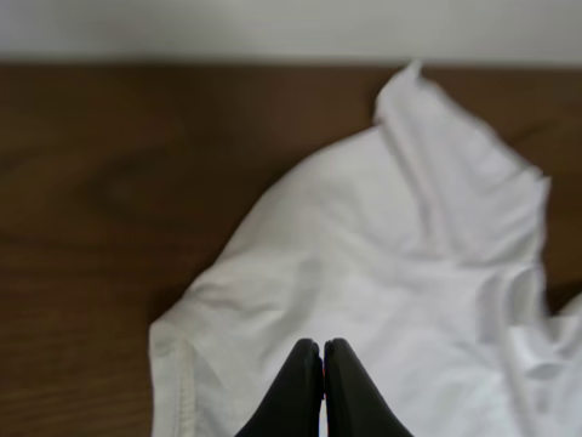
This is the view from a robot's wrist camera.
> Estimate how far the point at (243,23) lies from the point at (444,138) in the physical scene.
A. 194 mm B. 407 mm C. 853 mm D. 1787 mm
A
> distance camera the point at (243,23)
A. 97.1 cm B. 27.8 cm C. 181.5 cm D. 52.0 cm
B
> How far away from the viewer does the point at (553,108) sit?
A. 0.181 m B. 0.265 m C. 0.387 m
C
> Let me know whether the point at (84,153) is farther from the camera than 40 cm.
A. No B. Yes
A
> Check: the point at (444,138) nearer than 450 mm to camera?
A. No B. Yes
B
